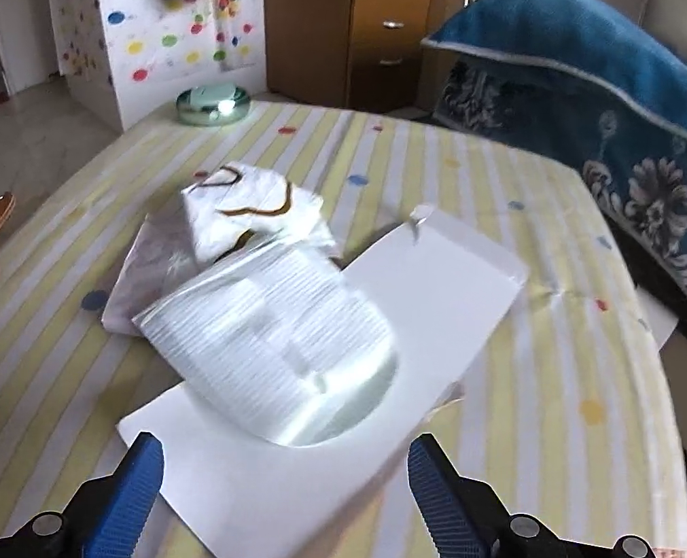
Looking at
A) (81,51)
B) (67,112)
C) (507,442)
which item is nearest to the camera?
(507,442)

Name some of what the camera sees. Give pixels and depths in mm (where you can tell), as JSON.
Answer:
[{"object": "yellow striped cloth", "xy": [518, 485], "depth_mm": 141}, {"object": "silvery bag", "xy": [137, 281], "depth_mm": 182}, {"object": "white flat cardboard", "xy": [280, 485], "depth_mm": 133}, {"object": "crumpled white wrapper", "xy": [253, 213], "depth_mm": 215}, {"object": "green round tin", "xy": [212, 101], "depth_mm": 336}, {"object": "clear plastic tray", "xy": [280, 356]}]

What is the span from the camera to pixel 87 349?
165mm

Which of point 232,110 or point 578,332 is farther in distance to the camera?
point 232,110

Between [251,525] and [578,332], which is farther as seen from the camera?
[578,332]

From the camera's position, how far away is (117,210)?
0.801ft

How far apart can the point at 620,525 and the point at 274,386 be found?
6.43 inches

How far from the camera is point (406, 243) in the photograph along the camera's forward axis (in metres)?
0.229

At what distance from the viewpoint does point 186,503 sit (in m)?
0.122

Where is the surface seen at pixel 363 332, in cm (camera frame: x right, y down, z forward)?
(0.8, 2.2, 17.1)

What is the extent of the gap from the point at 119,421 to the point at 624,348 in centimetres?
26.3

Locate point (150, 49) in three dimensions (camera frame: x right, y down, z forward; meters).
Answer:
(-0.590, -0.780, 1.122)

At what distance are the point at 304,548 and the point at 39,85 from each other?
3.001m

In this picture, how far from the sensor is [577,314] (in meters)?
0.216

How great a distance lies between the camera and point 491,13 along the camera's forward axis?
39.0 cm

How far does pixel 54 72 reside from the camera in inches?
81.00

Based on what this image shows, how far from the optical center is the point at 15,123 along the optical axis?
150.7cm

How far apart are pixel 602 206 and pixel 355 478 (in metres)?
0.481
